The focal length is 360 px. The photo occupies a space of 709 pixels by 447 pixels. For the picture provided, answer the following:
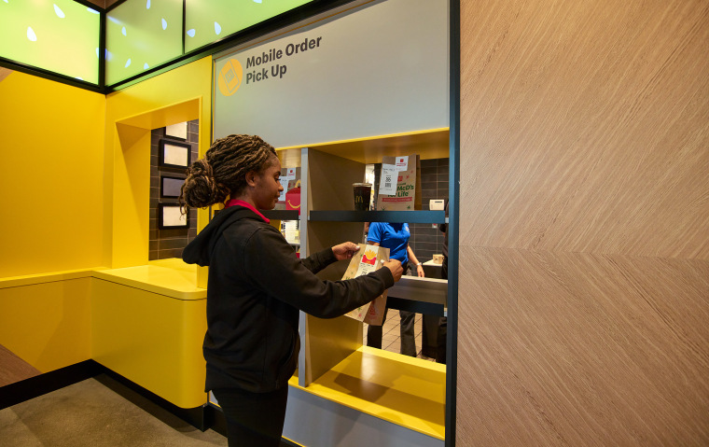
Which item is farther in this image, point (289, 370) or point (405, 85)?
point (405, 85)

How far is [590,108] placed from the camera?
125 cm

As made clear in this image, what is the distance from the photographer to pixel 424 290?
2.14 m

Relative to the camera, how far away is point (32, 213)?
2943mm

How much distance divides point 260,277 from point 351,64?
1329mm

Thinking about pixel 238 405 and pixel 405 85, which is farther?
pixel 405 85

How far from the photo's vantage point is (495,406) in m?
1.40

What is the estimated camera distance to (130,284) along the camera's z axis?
9.12 ft

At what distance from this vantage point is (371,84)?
1.88 meters

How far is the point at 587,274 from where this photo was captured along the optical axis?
1264 millimetres

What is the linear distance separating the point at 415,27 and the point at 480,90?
55 centimetres

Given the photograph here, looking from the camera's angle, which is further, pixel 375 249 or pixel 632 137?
pixel 375 249

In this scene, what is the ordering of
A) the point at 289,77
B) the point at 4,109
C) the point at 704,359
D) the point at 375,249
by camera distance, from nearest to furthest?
the point at 704,359 < the point at 375,249 < the point at 289,77 < the point at 4,109

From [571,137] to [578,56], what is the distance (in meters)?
0.28

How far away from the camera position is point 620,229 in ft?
3.96

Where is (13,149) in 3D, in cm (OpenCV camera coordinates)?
(-268, -58, 282)

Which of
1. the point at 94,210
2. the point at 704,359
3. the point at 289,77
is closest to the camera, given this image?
the point at 704,359

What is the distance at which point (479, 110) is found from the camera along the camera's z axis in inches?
56.7

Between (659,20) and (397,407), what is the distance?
188 centimetres

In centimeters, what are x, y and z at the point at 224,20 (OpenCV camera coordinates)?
(-90, -141, 248)

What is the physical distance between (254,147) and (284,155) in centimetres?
89

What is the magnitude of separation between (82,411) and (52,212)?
1.64m

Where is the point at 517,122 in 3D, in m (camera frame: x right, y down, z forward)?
(0.62, -0.38, 1.37)
